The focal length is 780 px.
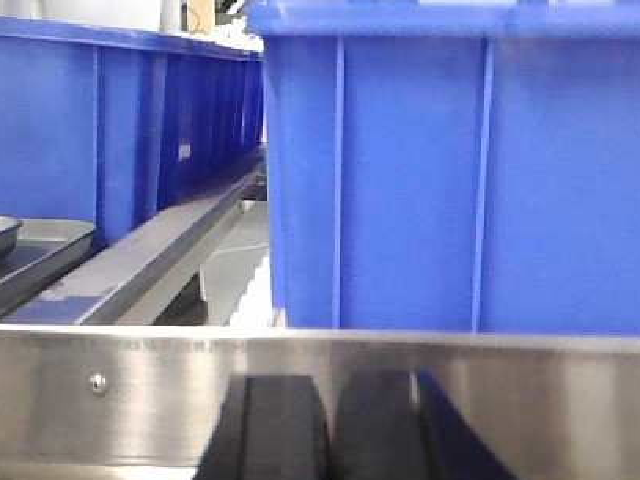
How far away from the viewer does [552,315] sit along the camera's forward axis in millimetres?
366

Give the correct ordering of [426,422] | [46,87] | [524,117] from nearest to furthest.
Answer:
[426,422]
[524,117]
[46,87]

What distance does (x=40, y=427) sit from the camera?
0.370 metres

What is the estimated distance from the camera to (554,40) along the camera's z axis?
33.6 centimetres

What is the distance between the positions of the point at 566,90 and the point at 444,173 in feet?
0.211

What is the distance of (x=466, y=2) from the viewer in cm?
32.7

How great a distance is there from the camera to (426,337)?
0.354m

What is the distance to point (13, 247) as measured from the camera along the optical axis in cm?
55.2

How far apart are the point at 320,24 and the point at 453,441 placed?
0.265 m

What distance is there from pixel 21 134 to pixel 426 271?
0.368m

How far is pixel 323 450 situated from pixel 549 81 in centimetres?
28.1

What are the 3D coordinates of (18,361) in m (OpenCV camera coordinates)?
(-0.139, 0.056, 0.360)

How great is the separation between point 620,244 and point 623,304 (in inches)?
1.13

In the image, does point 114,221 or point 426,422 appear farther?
point 114,221

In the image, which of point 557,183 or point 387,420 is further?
point 557,183

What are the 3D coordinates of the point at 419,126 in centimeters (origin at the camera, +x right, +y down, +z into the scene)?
(4.5, -5.2, 35.0)

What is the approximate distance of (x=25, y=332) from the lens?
0.355 m

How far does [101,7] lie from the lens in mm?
1667

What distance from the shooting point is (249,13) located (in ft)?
1.082

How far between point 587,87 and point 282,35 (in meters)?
0.136

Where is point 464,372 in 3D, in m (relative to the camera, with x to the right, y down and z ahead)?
(0.065, 0.060, 0.354)

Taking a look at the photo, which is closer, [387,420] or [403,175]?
[387,420]

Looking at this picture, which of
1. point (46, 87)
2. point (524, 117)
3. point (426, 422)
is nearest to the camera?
point (426, 422)
